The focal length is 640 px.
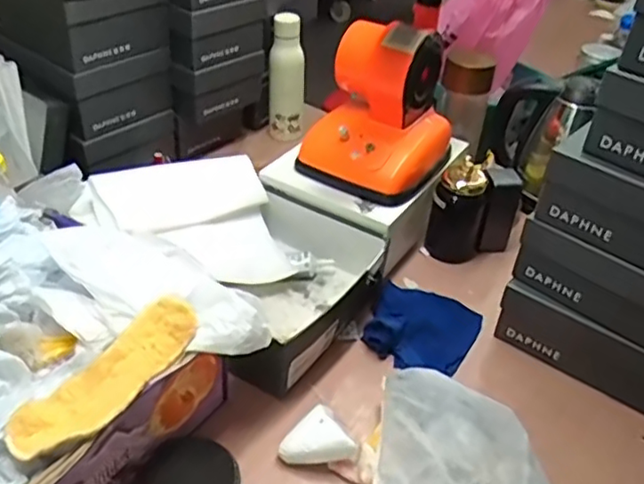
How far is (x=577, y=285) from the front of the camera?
76.6 cm

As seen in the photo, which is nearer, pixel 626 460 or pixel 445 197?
pixel 626 460

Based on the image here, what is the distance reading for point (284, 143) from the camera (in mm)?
1256

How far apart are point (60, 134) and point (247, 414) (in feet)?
1.734

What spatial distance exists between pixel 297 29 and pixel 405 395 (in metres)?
0.694

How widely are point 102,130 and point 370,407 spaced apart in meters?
0.586

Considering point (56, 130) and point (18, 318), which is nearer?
point (18, 318)

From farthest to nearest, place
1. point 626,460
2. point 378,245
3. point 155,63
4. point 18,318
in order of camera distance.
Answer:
1. point 155,63
2. point 378,245
3. point 626,460
4. point 18,318

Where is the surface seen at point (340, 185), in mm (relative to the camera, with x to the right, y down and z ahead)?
(26, -81, 925)

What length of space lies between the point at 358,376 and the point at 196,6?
1.945 ft

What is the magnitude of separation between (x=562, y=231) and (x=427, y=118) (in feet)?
1.115

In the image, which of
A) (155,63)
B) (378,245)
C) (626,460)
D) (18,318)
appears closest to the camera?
(18,318)

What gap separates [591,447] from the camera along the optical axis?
75.1 cm

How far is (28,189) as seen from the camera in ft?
2.602

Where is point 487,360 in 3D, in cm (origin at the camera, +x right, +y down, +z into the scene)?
(21.7, 15.6, 84.7)

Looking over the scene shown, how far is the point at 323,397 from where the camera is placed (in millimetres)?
782

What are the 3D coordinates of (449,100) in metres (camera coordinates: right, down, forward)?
(0.210, -0.234, 1.061)

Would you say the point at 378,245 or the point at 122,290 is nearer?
the point at 122,290

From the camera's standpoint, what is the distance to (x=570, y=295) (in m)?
0.781

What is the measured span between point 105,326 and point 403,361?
374 mm

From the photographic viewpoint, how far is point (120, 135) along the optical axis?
3.291 ft

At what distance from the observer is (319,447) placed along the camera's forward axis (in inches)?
27.15

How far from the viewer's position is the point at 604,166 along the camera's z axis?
2.277 ft
